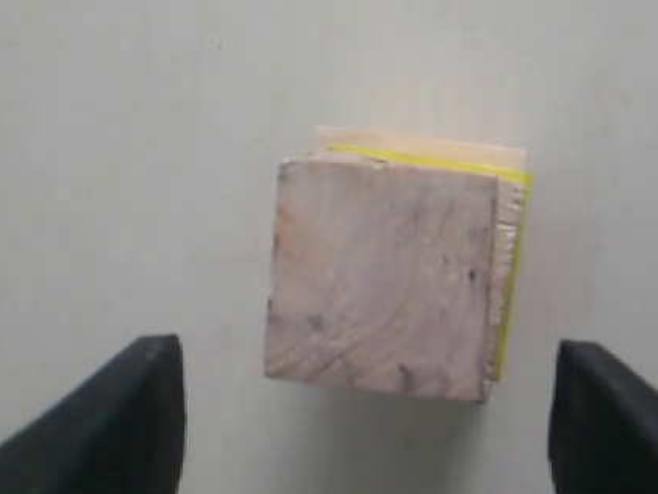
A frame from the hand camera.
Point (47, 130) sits 0.40 m from the camera.
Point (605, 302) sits 0.34 m from the camera.
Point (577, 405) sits 0.11 m from the camera.
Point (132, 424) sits 0.10 m from the camera.
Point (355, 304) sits 0.14 m from the camera.
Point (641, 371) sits 0.34 m from the camera.
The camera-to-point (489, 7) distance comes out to 0.35 m.
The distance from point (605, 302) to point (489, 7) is 0.15 m.
